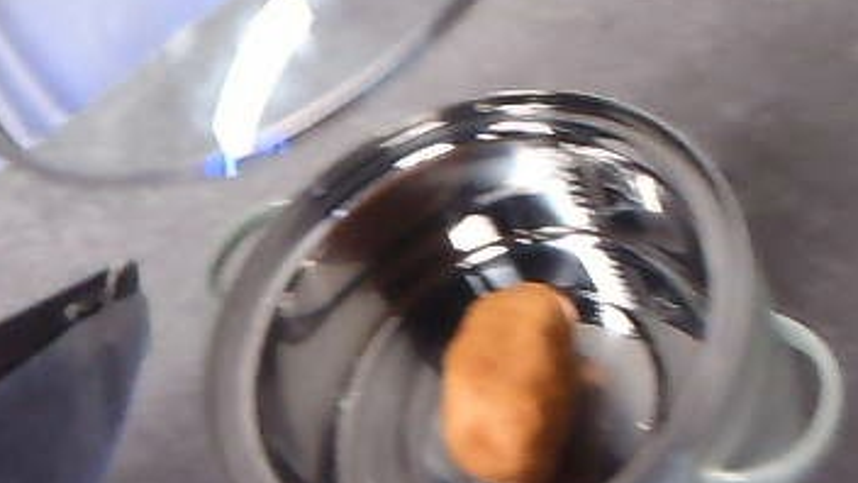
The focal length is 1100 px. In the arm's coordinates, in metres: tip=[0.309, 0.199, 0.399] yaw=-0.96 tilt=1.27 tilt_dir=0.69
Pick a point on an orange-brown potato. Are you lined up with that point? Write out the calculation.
Orange-brown potato: pixel (510, 384)
Spot straight below the gripper: below the image
Offset right in the image: about -0.075 m
Offset up in the image: about 0.188 m
Image right, in the arm's axes = (cos(yaw), sin(yaw)) = (cos(-0.96), sin(-0.96)) = (0.574, -0.819)
Image up, in the arm's axes = (-sin(yaw), cos(yaw)) = (0.819, 0.574)
Move = offset right * image right + offset up * image up = -0.075 * (0.574, -0.819) + 0.188 * (0.819, 0.574) = (0.111, 0.169) m
Target = tip + move = (0.309, 0.199) + (0.111, 0.169) = (0.420, 0.368) m
Length of the move = sqrt(0.111^2 + 0.169^2) = 0.202 m
Lined up (within 0.02 m)? 0.202 >= 0.02, so no
